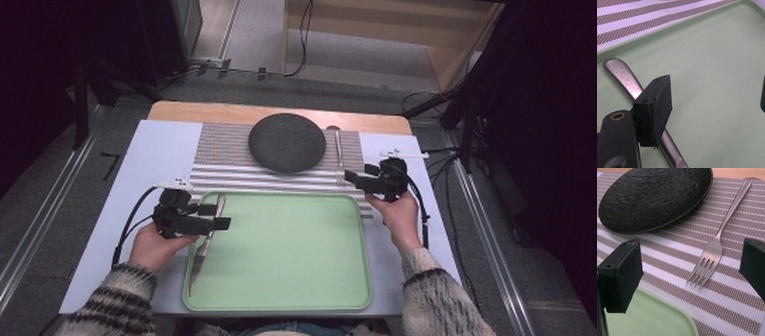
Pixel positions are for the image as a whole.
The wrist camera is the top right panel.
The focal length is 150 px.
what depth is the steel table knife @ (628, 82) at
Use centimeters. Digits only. 14.2
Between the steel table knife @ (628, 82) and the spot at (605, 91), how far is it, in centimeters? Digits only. 2.0
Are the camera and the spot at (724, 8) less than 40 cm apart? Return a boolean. True
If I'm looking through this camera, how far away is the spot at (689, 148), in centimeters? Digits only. 13.5
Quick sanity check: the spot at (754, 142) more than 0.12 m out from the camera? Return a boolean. True
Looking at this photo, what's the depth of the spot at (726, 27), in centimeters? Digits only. 24.9
